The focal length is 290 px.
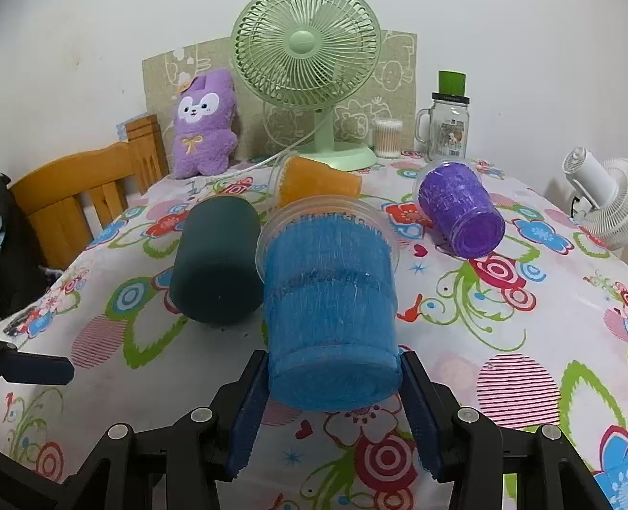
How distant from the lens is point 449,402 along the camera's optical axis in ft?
0.25

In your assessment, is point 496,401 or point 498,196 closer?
point 496,401

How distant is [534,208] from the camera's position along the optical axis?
33.8cm

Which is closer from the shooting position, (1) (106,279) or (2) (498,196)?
(1) (106,279)

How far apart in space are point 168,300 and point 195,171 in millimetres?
397

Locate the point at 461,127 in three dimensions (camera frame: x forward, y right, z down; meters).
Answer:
(0.453, 0.263, -0.242)

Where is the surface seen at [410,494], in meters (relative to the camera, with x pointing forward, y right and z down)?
(0.088, 0.039, 0.100)

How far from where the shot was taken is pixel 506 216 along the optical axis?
0.31m

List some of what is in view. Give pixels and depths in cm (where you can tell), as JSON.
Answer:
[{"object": "glass jar mug", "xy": [448, 124]}, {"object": "wooden chair", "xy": [74, 200]}, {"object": "green desk fan", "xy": [308, 57], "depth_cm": 33.7}, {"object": "purple plush toy", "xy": [205, 124], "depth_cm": 48.4}, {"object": "cotton-swab box", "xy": [388, 138], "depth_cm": 53.0}, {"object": "blue cup", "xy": [329, 310], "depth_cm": 10.2}]

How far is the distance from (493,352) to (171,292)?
0.665ft

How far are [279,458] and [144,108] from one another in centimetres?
71.7

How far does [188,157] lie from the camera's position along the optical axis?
1.662ft

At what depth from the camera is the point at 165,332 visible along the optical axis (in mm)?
184

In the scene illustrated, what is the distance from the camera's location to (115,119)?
0.54 metres

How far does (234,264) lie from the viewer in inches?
6.64

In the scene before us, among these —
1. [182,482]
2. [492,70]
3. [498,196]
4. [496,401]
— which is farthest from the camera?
[492,70]

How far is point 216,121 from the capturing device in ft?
1.62

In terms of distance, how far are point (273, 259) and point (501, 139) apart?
73.5 cm
